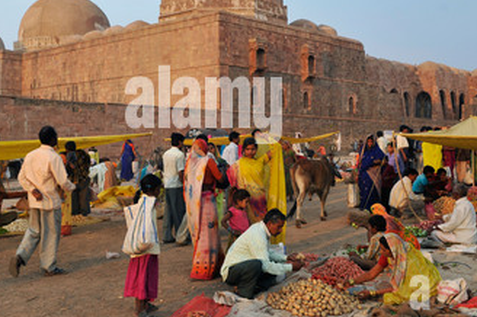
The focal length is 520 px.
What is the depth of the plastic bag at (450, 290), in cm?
471.5
